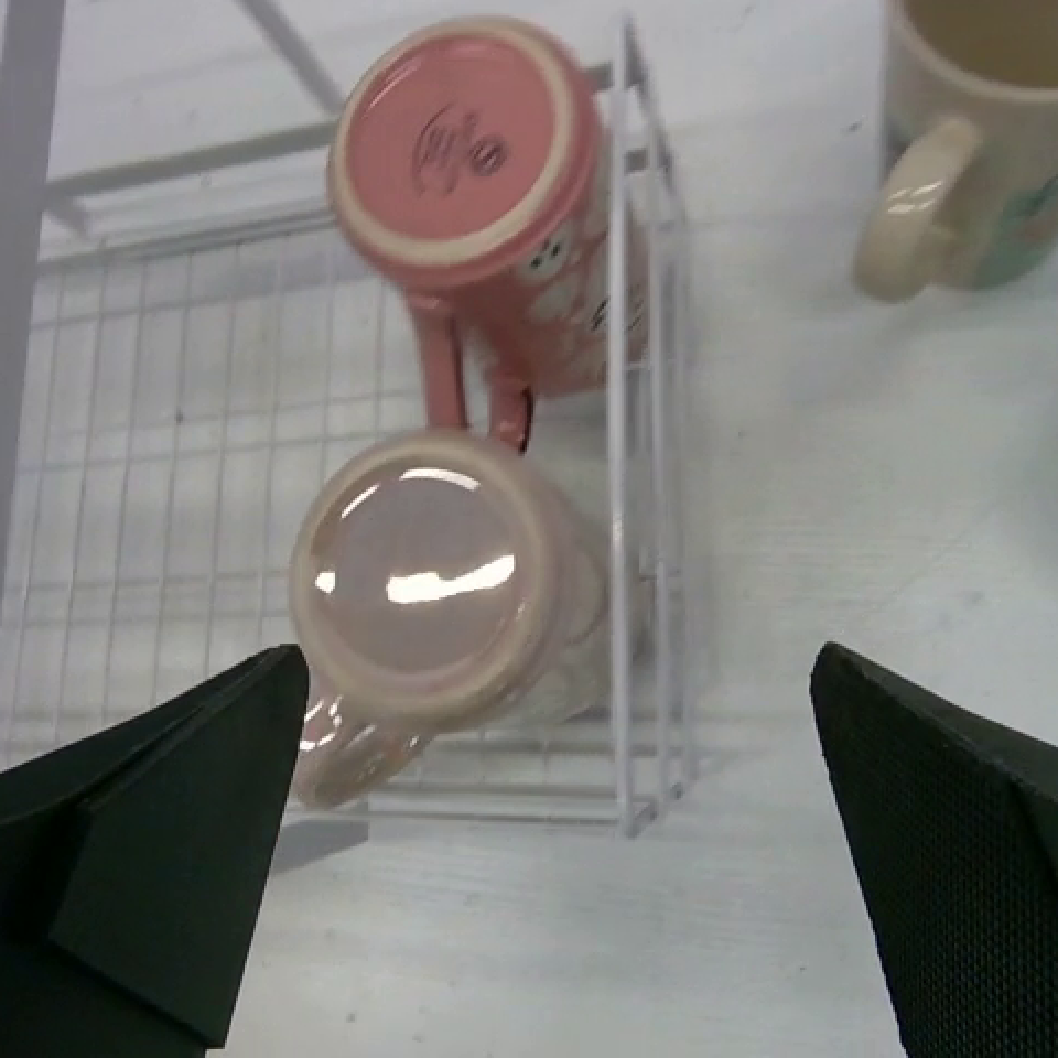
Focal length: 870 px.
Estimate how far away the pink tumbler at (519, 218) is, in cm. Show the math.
Physical size ≈ 7.0 cm
Edges: (388, 277), (608, 179)
Size in the image = √((608 - 388)² + (277 - 179)²) = 241 px
Depth = focal length × physical size / size in the image = 870 × 7.0 / 241 = 25.3 cm
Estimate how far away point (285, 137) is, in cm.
35.0
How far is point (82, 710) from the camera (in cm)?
44.3
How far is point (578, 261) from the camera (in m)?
0.268
